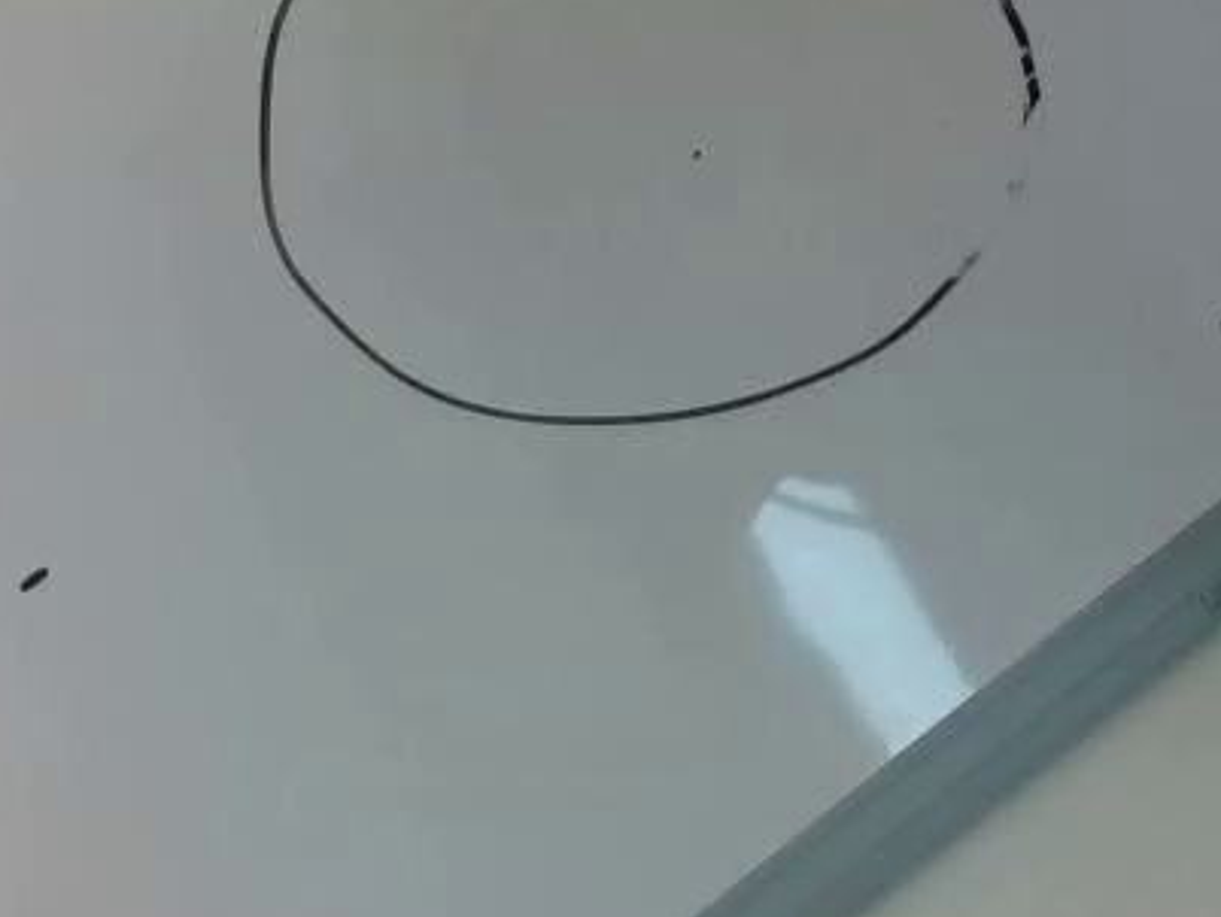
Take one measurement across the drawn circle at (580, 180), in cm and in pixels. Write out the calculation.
Actual size ≈ 14.3 cm
Edge pixels: (262, 180), (1019, 180)
Apparent size = 1019 - 262 = 757 px
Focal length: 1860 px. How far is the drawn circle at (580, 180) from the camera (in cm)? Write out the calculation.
Depth = focal length · actual size / apparent size = 1860 · 14.3 / 757 = 35.1 cm
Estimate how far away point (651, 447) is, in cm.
34.7
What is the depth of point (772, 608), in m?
0.347
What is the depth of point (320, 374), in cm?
34.2
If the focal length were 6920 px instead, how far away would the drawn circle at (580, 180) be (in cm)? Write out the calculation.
Depth = focal length · actual size / apparent size = 6920 · 14.3 / 757 = 130.7 cm
